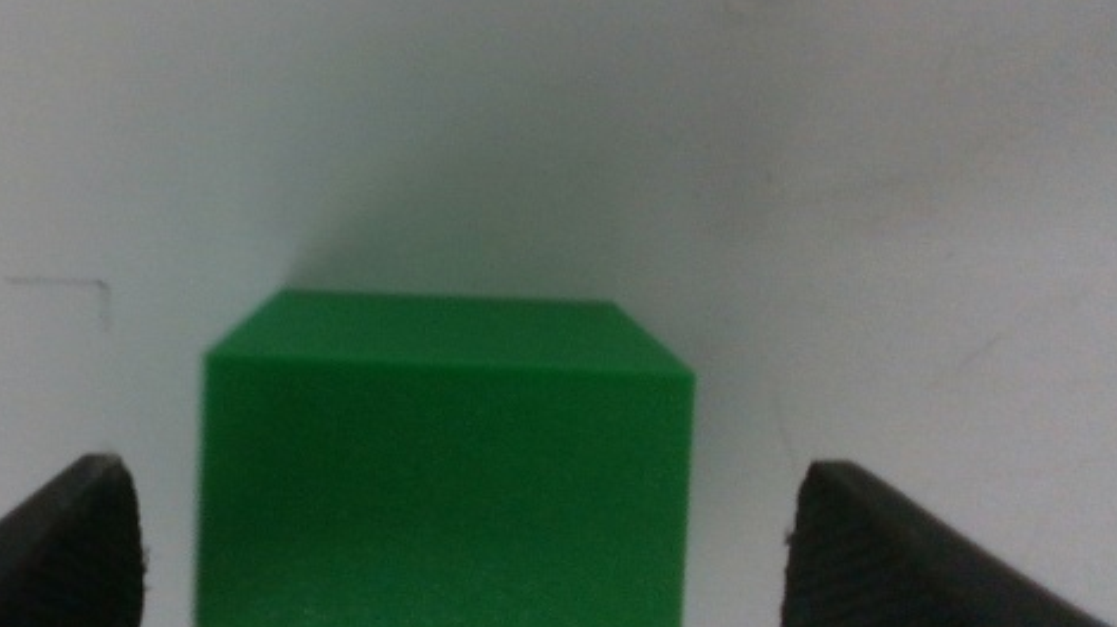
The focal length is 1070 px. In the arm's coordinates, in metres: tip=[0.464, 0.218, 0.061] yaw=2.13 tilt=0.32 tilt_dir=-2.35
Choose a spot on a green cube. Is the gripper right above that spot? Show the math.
Green cube: at (445, 454)
Where the gripper would land: (466, 533)
Offset right in the image ≈ -0.003 m
Offset up in the image ≈ 0.009 m
Image right, in the arm's axes = (cos(yaw), sin(yaw)) = (cos(2.13), sin(2.13)) = (-0.531, 0.848)
Image up, in the arm's axes = (-sin(yaw), cos(yaw)) = (-0.848, -0.531)
Move = offset right · image right + offset up · image up = -0.003 · (-0.531, 0.848) + 0.009 · (-0.848, -0.531) = (-0.006, -0.007) m
New position = tip + move = (0.464, 0.218) + (-0.006, -0.007) = (0.458, 0.211) m
Length of the move = √((-0.006)² + (-0.007)²) = 0.009 m
Lined up (within 0.02 m)? 0.009 < 0.02, so yes
